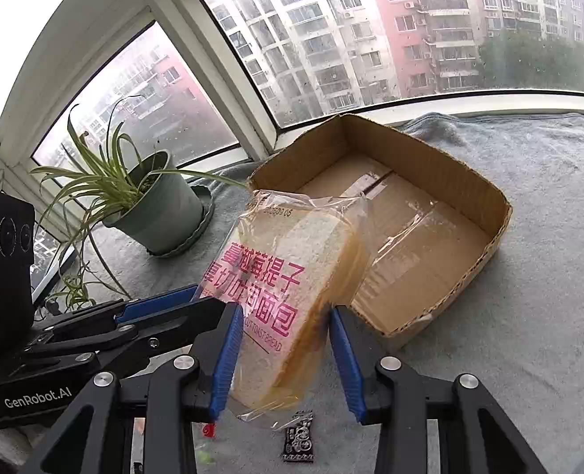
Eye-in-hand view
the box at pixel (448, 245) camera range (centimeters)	24
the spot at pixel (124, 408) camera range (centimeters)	6
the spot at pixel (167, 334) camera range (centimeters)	11
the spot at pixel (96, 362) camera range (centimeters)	8
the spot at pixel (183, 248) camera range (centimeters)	40
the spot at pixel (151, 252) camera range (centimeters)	41
